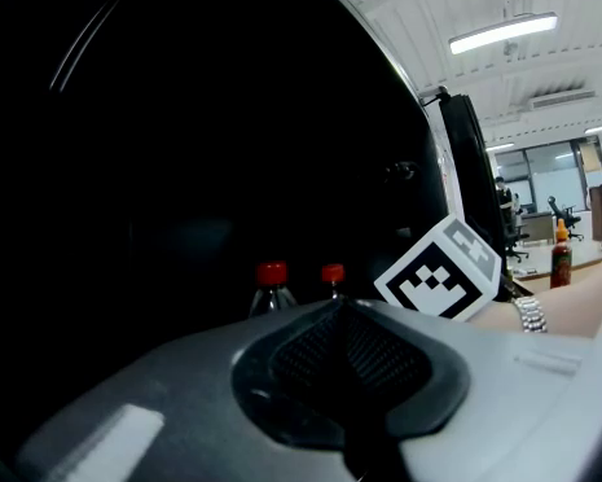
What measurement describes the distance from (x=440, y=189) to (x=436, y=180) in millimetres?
13

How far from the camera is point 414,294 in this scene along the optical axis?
0.415 ft

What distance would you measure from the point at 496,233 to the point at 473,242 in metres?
0.107

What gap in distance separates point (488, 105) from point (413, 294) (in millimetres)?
4321

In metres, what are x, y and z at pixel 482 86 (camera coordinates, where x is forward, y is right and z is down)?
(1.574, 2.647, -2.235)

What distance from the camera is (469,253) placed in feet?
0.352

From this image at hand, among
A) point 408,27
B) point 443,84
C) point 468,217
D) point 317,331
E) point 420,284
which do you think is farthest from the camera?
point 443,84

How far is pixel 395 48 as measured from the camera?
4.582 ft

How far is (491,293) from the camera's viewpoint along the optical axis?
0.089 metres

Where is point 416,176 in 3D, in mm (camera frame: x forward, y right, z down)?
(220, 151, -82)

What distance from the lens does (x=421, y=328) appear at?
0.227ft

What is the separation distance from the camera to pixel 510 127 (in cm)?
211.1

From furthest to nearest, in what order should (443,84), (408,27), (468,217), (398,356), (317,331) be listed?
(443,84) > (408,27) > (468,217) > (317,331) > (398,356)

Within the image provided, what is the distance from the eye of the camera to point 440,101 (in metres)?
0.188

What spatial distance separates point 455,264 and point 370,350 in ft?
0.258

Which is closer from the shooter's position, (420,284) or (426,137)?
(420,284)

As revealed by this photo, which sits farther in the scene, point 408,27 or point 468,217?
point 408,27

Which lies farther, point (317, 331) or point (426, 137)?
point (426, 137)

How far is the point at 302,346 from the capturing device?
0.085 meters

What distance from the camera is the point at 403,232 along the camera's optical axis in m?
0.244

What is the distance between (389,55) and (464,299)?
208 mm

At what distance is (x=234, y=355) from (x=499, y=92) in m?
4.166

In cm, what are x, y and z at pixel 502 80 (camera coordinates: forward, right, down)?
(132.4, 290.1, -225.2)
